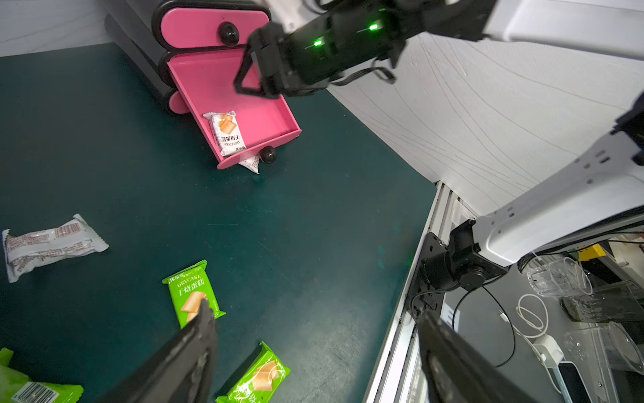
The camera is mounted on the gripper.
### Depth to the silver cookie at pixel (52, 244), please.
0.247 m.

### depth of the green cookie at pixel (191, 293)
0.282 m.

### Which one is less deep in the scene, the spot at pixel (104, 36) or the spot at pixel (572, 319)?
The spot at pixel (104, 36).

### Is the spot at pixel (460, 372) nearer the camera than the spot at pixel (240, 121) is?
Yes.

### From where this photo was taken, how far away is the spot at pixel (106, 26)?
0.418 m.

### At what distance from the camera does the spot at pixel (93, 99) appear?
0.363 m.

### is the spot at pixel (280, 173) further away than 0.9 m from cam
No.

